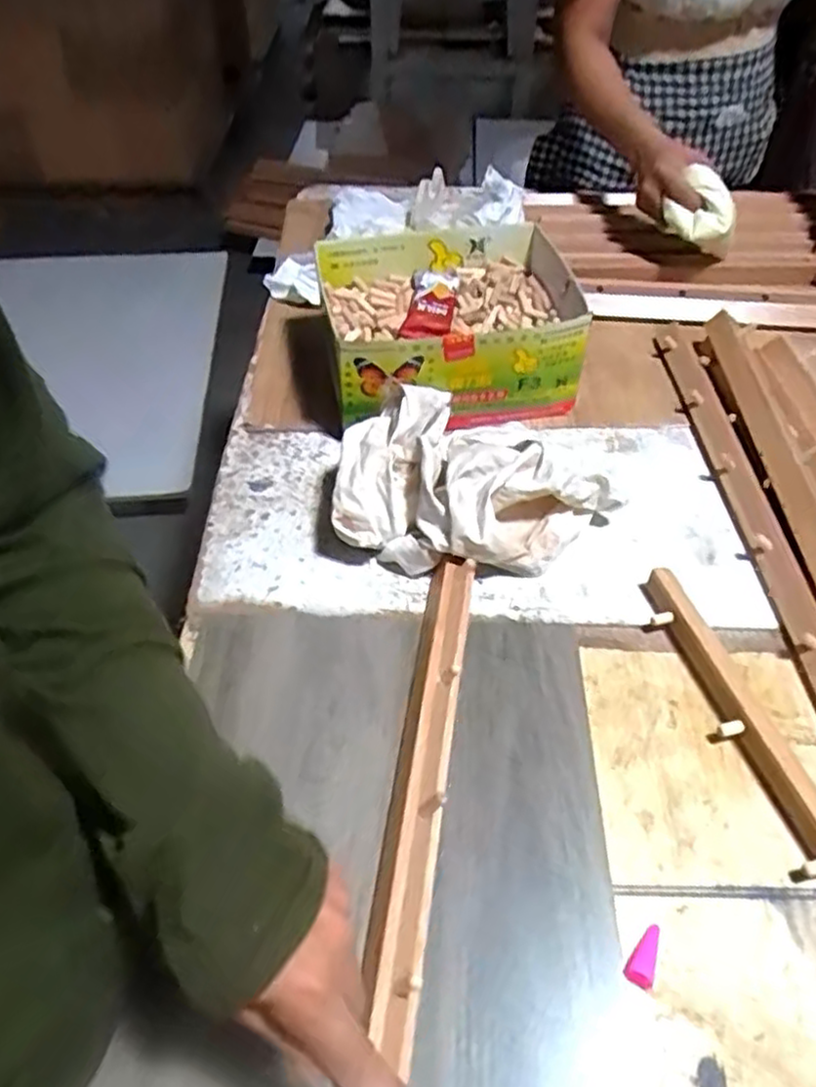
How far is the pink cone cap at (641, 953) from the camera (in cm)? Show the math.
Endpoints: (654, 924), (645, 991)
Physical size ≈ 3.9 cm
Size in the image = √((654 - 645)² + (991 - 924)²) = 68 px
Focal length ≈ 740 px
Depth = focal length · physical size / size in the image = 740 · 3.9 / 68 = 42.4 cm
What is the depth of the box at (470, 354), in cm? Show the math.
Endpoints: (327, 322), (590, 322)
Physical size ≈ 27.0 cm
Size in the image = 590 - 327 = 263 px
Depth = focal length · physical size / size in the image = 740 · 27.0 / 263 = 76.0 cm
